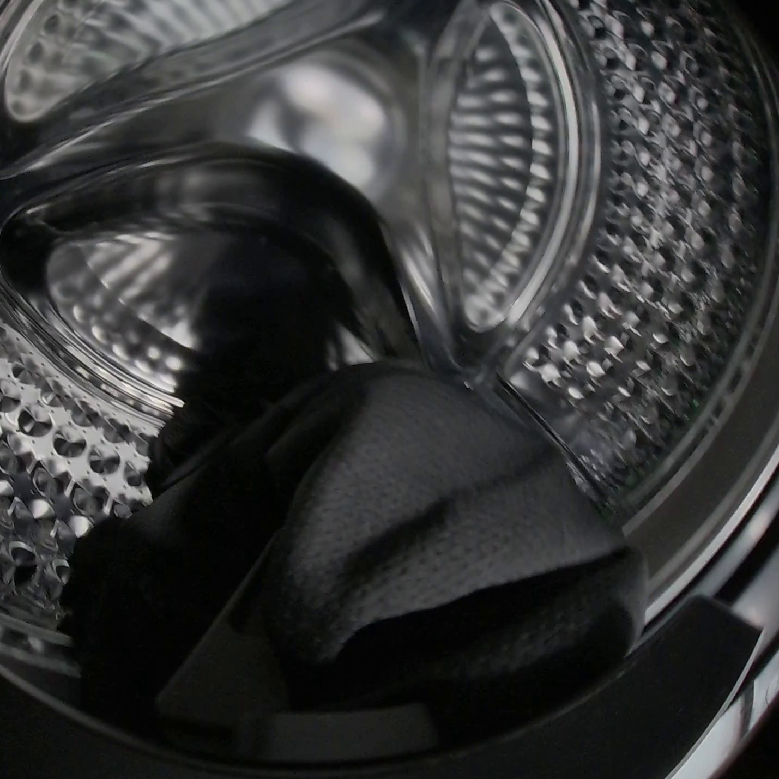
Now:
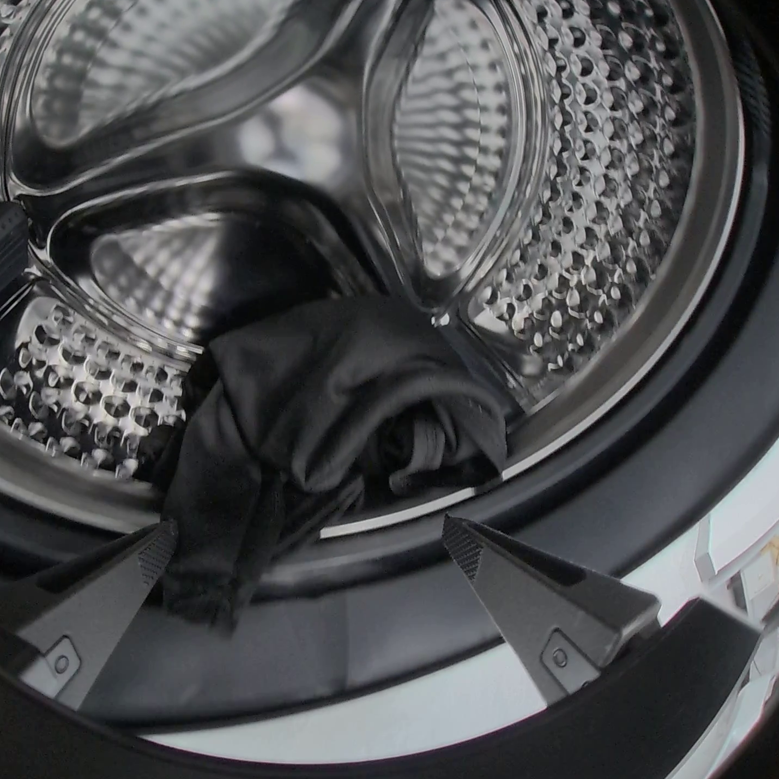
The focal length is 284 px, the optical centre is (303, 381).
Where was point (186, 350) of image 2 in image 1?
[160, 401]
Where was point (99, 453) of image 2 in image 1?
[16, 548]
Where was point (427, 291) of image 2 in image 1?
[464, 343]
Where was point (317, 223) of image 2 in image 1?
[343, 242]
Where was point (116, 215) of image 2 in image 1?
[84, 213]
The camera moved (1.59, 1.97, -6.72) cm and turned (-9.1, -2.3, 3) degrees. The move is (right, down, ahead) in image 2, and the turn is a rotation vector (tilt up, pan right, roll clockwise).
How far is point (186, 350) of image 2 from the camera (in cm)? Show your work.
Same point in image 1: (160, 401)
Lens distortion: too large to triangulate
Depth ~ 29.8 cm
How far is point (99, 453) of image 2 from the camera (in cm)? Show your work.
Same point in image 1: (16, 548)
Lens distortion: too large to triangulate
Depth ~ 17.1 cm
